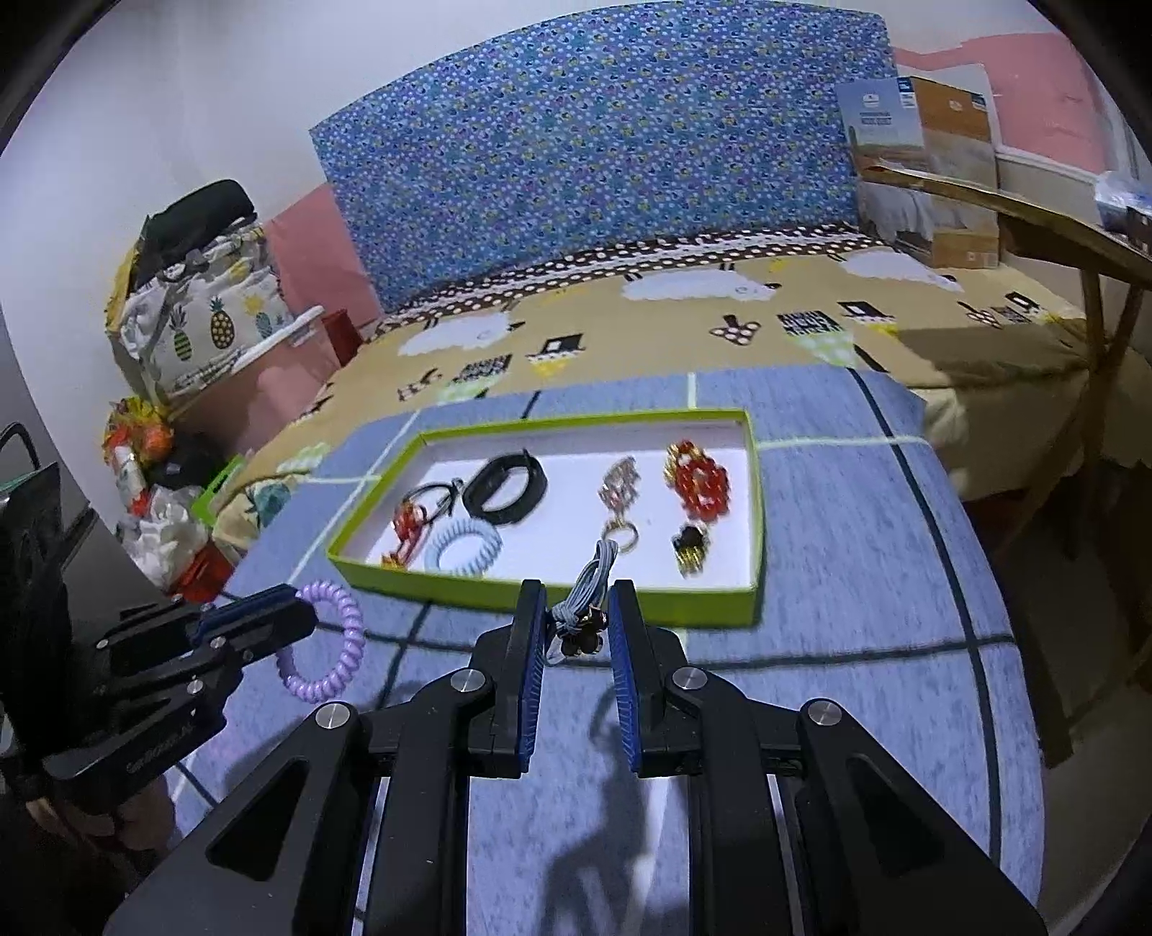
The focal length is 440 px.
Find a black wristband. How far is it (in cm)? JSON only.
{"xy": [489, 479], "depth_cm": 32.9}
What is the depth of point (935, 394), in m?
0.394
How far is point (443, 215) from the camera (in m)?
1.209
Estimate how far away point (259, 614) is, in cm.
14.3
